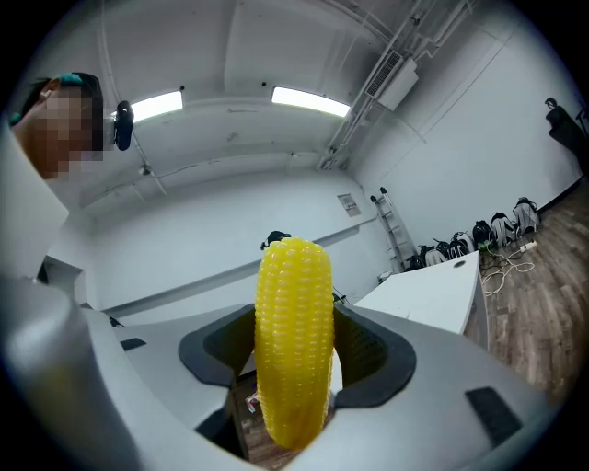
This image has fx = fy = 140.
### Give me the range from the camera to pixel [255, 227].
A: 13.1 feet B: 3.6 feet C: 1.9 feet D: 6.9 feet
D: 6.9 feet

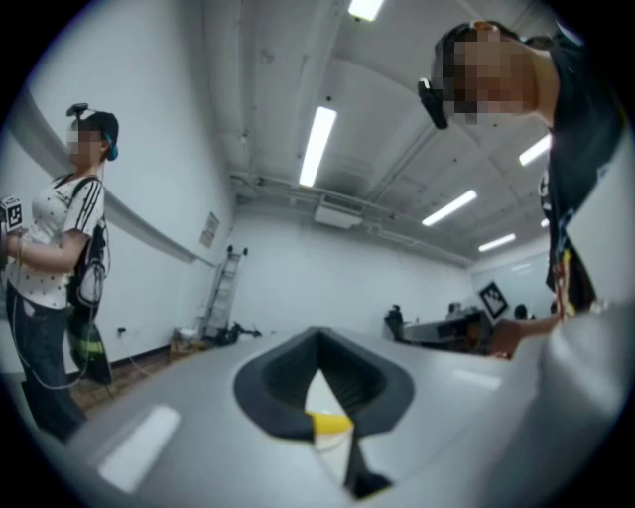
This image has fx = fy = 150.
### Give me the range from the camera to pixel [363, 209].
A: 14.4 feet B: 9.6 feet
B: 9.6 feet

